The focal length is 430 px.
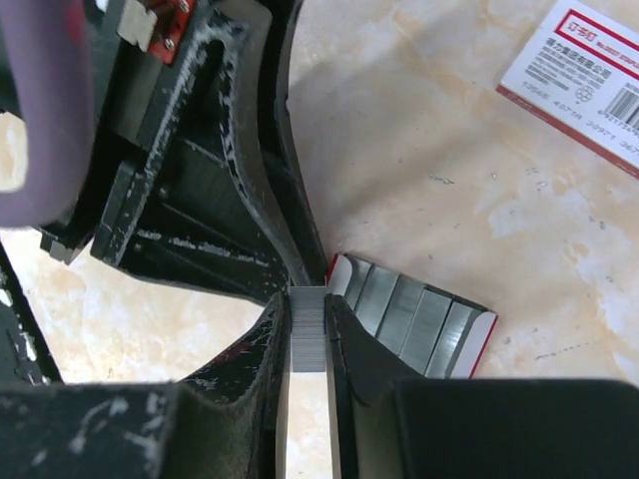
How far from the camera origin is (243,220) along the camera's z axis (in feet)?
0.471

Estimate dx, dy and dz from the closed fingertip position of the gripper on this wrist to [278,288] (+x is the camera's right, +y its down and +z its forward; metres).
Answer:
(-0.014, -0.003, 0.015)

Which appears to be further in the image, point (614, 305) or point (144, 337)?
point (144, 337)

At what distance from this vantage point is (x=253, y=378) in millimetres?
76

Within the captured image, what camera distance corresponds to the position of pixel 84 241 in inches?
5.52

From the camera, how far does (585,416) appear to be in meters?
0.032

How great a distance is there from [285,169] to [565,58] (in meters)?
0.115

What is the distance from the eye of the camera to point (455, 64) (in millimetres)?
183

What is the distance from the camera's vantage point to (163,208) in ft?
0.473

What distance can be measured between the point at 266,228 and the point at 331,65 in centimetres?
9.8

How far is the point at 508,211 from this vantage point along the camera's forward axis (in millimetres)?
180

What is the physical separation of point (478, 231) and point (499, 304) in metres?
0.033

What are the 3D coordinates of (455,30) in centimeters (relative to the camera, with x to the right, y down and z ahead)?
(5.8, -8.9, 18.2)

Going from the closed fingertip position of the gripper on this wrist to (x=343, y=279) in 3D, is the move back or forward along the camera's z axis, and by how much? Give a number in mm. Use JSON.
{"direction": "forward", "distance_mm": 45}

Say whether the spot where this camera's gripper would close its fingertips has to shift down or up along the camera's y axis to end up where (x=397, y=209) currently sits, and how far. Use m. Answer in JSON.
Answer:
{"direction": "up", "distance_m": 0.035}

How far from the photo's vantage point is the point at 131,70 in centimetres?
10.6

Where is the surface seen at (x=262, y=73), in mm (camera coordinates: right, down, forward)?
(-19, -56, 145)

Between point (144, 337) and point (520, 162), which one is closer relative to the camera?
point (520, 162)

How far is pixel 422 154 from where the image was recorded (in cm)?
18.7

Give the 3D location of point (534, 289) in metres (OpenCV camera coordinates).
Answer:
(0.090, 0.021, 0.179)

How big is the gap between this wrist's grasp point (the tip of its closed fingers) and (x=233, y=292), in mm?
35

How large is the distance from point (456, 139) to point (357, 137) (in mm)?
43

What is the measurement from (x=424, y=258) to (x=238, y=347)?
0.376 feet

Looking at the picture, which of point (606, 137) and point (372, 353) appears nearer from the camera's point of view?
point (372, 353)

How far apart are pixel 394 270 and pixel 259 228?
7.4 centimetres

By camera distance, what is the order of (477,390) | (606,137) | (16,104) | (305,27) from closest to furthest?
(477,390) < (16,104) < (606,137) < (305,27)

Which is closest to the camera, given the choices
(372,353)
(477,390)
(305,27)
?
(477,390)
